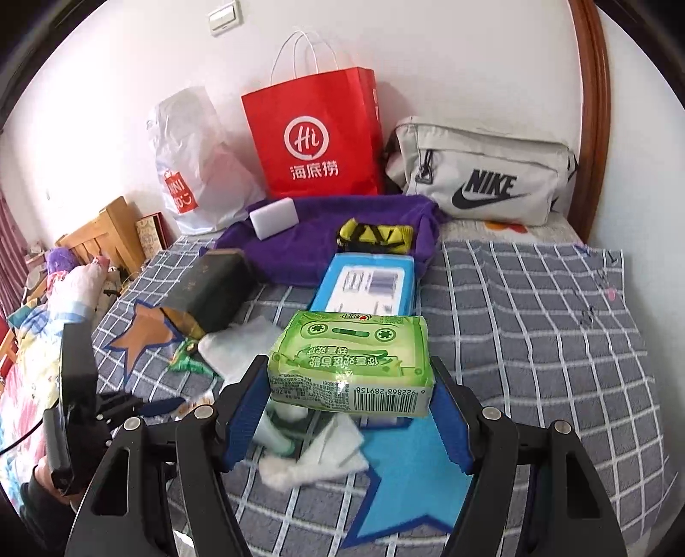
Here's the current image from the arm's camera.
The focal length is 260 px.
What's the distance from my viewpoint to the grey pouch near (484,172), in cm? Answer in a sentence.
The picture puts the grey pouch near (484,172) at a depth of 35.9 centimeters.

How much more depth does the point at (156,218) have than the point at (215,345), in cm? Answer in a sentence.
The additional distance from the camera to the point at (156,218), beyond the point at (215,345), is 47.4 centimeters.

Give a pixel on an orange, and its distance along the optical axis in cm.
The camera can't see the orange from here.

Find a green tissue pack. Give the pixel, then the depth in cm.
(351,364), 10.4 centimeters

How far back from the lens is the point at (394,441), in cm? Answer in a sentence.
The camera sees the point at (394,441) at a depth of 18.9 centimeters.

